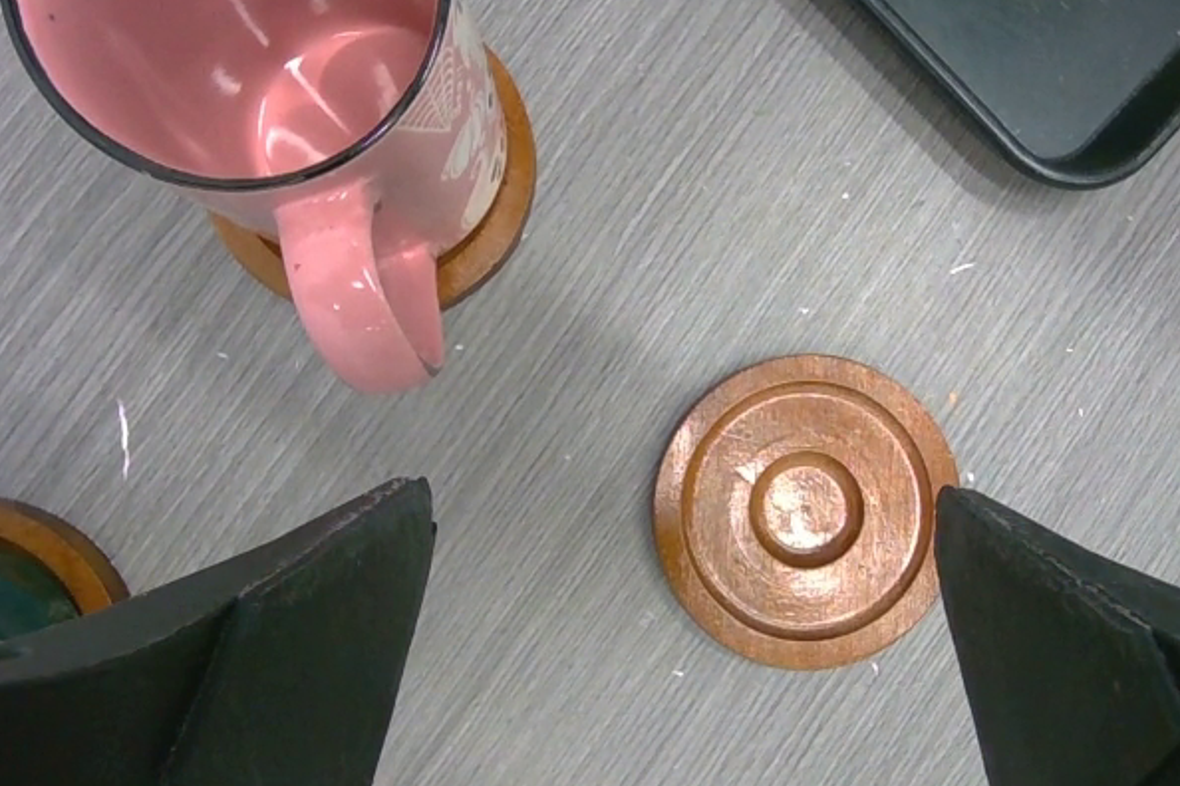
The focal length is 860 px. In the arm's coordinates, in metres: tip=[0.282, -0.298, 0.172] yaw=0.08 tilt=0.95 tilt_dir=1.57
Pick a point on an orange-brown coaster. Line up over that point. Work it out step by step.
Orange-brown coaster: at (809, 469)
Going straight down, the gripper lands at: (641, 478)
Gap right in the image: about 0.058 m
Gap up in the image: about 0.003 m
Image right, in the arm's axes = (cos(yaw), sin(yaw)) = (cos(0.08), sin(0.08)) = (0.997, 0.080)
Image up, in the arm's axes = (-sin(yaw), cos(yaw)) = (-0.080, 0.997)
Move = gap right * image right + gap up * image up = 0.058 * (0.997, 0.080) + 0.003 * (-0.080, 0.997) = (0.058, 0.008) m
Target = tip + move = (0.282, -0.298) + (0.058, 0.008) = (0.340, -0.290) m
Length of the move = sqrt(0.058^2 + 0.008^2) = 0.059 m
Lined up before moving (within 0.02 m)? 0.059 >= 0.02, so no
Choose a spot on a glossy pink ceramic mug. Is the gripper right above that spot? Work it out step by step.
Glossy pink ceramic mug: at (253, 48)
Going straight down, the gripper lands at: (641, 478)
Gap right in the image: about -0.119 m
Gap up in the image: about 0.131 m
Image right, in the arm's axes = (cos(yaw), sin(yaw)) = (cos(0.08), sin(0.08)) = (0.997, 0.080)
Image up, in the arm's axes = (-sin(yaw), cos(yaw)) = (-0.080, 0.997)
Move = gap right * image right + gap up * image up = -0.119 * (0.997, 0.080) + 0.131 * (-0.080, 0.997) = (-0.129, 0.121) m
Target = tip + move = (0.282, -0.298) + (-0.129, 0.121) = (0.153, -0.177) m
Length of the move = sqrt((-0.129)^2 + 0.121^2) = 0.177 m
Lined up (within 0.02 m)? 0.177 >= 0.02, so no
